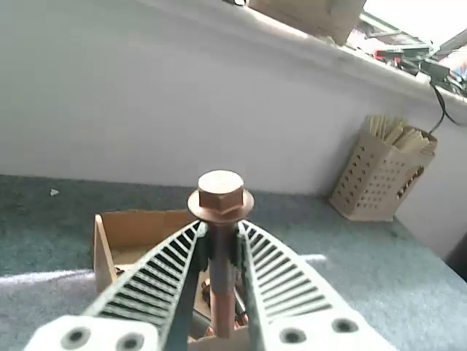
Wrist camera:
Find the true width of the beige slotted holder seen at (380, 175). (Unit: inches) 5.5 in
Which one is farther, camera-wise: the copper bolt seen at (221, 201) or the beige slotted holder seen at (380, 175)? the beige slotted holder
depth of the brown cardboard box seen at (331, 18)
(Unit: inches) 19.3 in
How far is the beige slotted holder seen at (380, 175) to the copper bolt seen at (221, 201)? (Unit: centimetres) 56.5 cm
